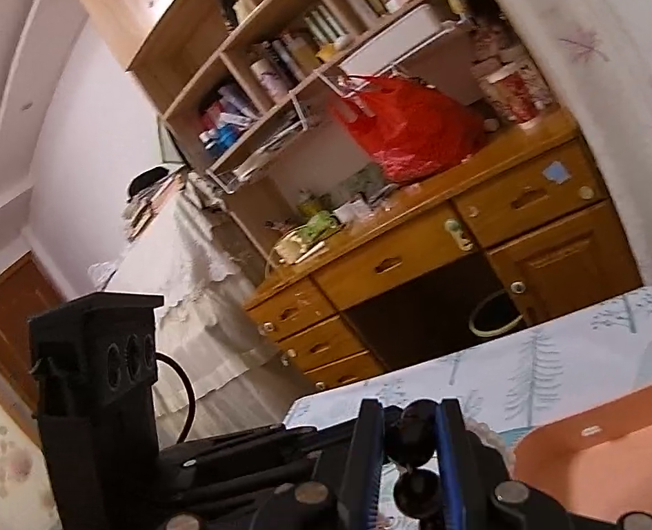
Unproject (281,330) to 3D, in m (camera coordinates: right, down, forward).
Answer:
(-0.156, 0.222, 1.449)

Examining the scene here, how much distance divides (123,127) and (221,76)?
852mm

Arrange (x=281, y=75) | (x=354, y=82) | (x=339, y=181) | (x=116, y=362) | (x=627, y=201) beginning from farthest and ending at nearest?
(x=339, y=181) → (x=281, y=75) → (x=354, y=82) → (x=627, y=201) → (x=116, y=362)

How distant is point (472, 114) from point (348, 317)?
0.72 meters

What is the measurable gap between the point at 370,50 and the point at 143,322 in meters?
1.10

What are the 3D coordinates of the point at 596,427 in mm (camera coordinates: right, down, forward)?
(201, 123, 254)

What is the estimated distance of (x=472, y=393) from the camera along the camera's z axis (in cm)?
43.6

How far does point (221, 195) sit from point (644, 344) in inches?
57.00

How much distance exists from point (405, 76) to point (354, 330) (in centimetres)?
77.4

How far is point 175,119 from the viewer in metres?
1.53

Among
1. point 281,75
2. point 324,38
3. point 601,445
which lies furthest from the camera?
point 281,75

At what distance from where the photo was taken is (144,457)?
0.16m

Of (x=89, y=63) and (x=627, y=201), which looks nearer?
(x=627, y=201)

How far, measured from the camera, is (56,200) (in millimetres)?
2622

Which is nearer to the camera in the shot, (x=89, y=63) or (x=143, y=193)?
(x=143, y=193)

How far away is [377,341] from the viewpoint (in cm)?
135.3

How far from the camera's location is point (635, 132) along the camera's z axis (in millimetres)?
430

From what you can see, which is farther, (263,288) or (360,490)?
(263,288)

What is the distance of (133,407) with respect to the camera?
16.2cm

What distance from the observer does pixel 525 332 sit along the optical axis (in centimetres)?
45.7

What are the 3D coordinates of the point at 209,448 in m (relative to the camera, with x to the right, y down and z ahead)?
(-0.063, 0.090, 0.195)

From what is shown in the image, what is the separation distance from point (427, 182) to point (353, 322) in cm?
48.8

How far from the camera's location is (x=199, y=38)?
1557 millimetres
